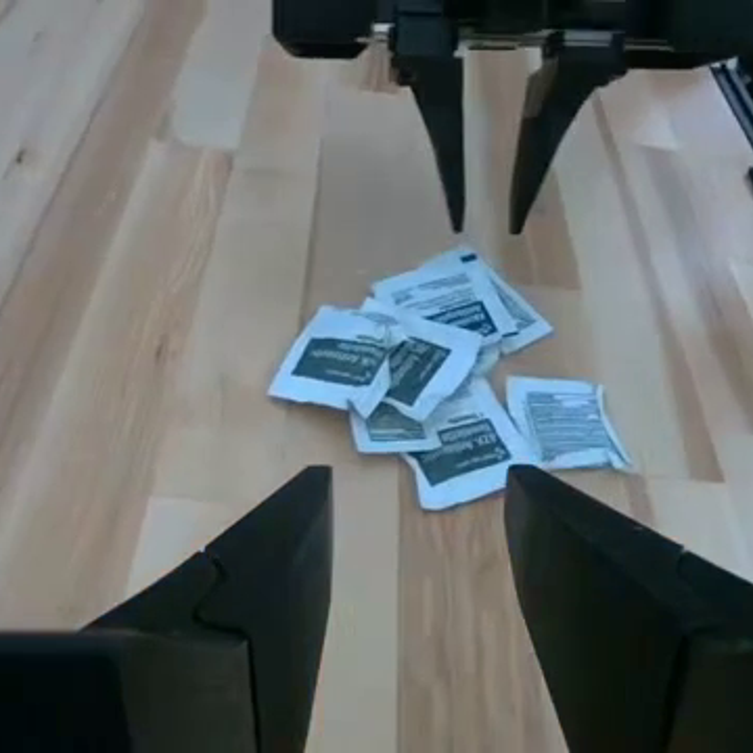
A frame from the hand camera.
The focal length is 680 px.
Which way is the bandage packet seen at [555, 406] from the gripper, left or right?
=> right
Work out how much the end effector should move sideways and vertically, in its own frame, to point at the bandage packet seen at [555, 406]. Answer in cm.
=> right by 6.9cm, down by 4.9cm
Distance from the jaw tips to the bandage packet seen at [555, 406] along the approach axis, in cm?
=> 16.3cm
